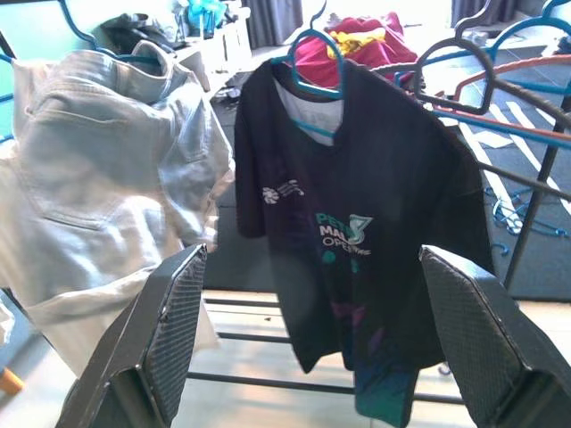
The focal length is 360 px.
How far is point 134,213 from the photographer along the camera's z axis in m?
0.408

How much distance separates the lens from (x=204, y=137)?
49.8cm

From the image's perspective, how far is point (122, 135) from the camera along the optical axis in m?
0.384

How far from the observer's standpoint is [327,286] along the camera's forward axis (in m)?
0.619

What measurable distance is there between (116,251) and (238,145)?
0.721 ft

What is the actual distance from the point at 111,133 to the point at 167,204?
0.360 feet

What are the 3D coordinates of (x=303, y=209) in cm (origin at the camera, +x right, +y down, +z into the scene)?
(2.8, -0.1, 56.3)

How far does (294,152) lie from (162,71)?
198mm

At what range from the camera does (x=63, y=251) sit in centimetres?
35.2

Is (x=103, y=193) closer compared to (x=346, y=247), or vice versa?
(x=103, y=193)

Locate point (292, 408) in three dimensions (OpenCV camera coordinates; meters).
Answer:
(0.015, 0.480, 0.867)

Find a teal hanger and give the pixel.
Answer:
(313, 56)

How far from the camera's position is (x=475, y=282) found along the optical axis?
8.7cm

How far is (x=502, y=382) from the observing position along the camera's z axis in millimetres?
72

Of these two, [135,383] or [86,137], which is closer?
[135,383]

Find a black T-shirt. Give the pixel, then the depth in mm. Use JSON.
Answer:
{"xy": [367, 222], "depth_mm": 475}

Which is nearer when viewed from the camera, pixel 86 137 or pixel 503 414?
pixel 503 414

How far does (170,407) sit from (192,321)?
0.073 feet

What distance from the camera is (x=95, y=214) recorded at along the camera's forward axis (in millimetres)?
376
